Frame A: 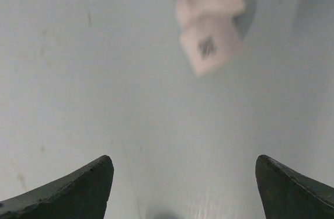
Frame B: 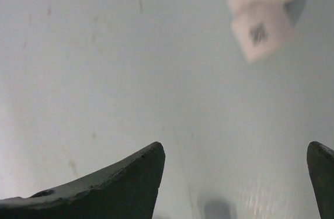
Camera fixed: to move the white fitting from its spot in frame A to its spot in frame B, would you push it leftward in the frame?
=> no
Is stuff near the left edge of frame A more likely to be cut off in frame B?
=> no
